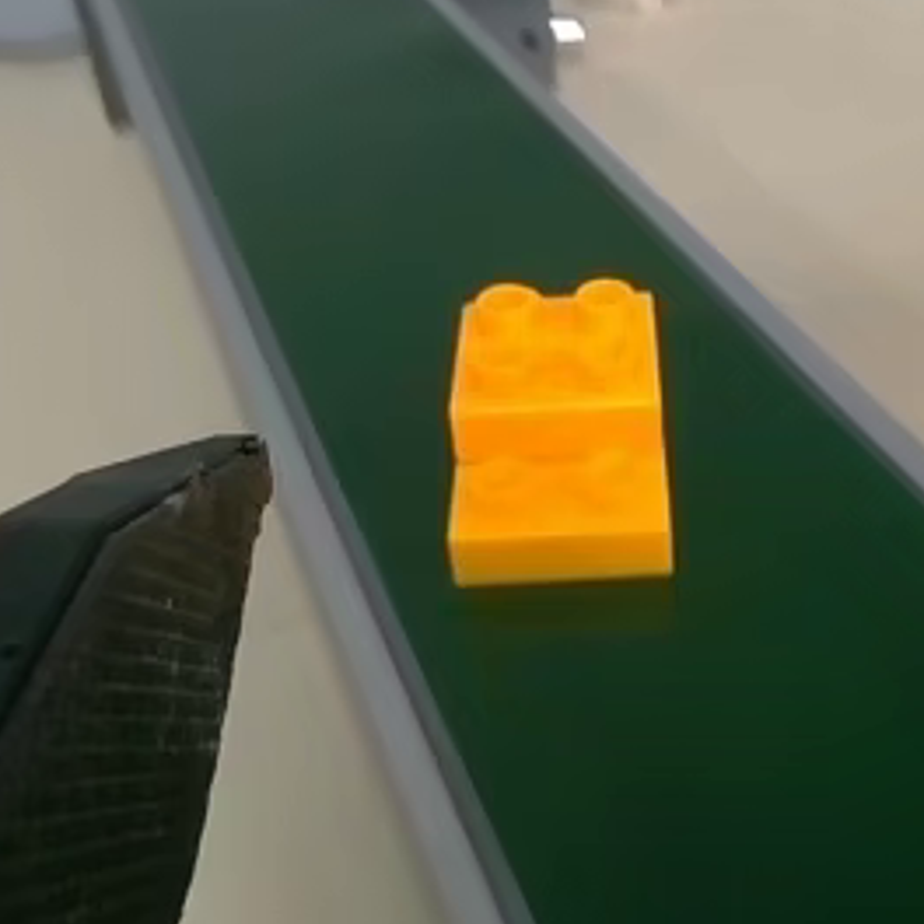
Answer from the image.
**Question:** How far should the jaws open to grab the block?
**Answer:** 29 mm

